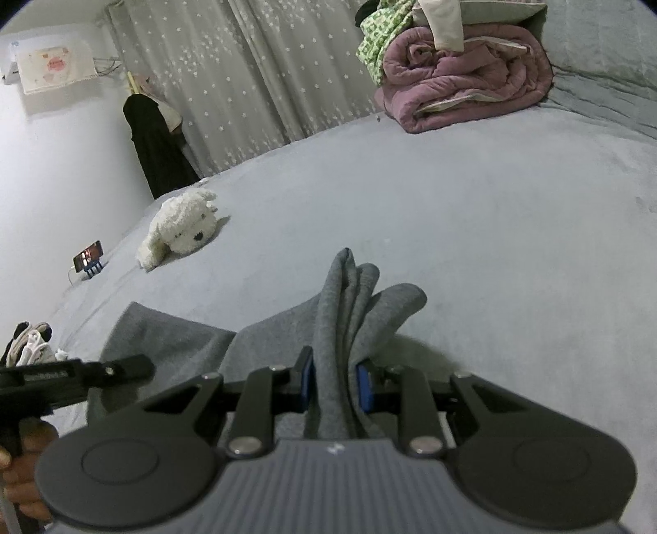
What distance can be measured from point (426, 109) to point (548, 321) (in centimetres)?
73.1

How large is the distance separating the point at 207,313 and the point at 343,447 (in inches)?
13.90

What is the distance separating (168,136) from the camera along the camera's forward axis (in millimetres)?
2237

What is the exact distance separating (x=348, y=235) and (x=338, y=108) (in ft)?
7.294

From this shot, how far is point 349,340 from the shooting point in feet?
0.444

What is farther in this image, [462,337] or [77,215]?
[77,215]

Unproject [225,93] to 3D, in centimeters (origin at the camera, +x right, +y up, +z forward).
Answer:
(-92.6, 160.0, 210.0)

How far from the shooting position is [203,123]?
2272 millimetres

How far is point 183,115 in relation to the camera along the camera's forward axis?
222.0cm

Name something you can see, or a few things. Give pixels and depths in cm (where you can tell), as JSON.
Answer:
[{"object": "stand", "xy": [94, 270]}, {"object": "bed", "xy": [274, 274], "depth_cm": 38.4}]

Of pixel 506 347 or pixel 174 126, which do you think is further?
pixel 174 126

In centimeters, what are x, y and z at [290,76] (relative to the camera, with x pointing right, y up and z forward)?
(-35.2, 162.5, 199.3)

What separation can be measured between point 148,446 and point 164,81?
311.4cm

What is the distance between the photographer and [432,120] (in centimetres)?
71.3

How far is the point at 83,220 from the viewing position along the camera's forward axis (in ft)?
5.062

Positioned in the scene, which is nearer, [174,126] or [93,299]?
[93,299]

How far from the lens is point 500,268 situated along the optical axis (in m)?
0.242

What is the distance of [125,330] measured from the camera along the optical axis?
0.687 feet
